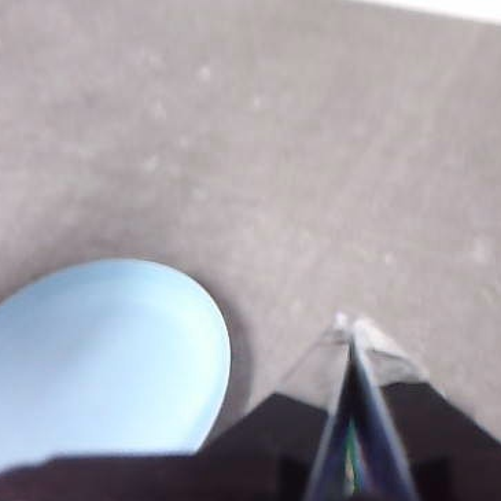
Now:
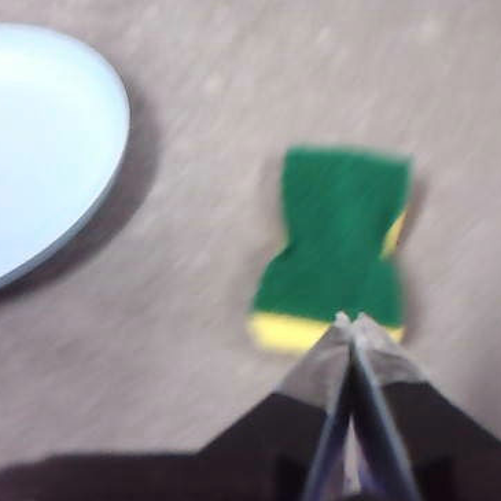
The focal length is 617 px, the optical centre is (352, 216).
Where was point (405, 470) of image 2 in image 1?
on the gripper
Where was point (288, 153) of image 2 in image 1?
hidden
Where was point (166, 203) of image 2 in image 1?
hidden
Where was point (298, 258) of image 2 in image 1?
out of view
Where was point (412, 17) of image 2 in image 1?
[464, 242]
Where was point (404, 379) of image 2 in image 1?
on the gripper
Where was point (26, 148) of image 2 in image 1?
[149, 369]
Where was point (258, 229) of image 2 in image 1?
hidden
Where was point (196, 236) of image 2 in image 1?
hidden
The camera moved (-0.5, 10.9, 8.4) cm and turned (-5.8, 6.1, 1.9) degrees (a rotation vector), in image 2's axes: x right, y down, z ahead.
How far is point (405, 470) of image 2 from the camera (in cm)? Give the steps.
Same point in image 1: it moves with the camera, so can't triangulate
Depth ≈ 7.8 cm
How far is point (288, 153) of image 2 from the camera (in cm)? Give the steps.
Same point in image 1: hidden, so can't triangulate
Depth ≈ 32.2 cm
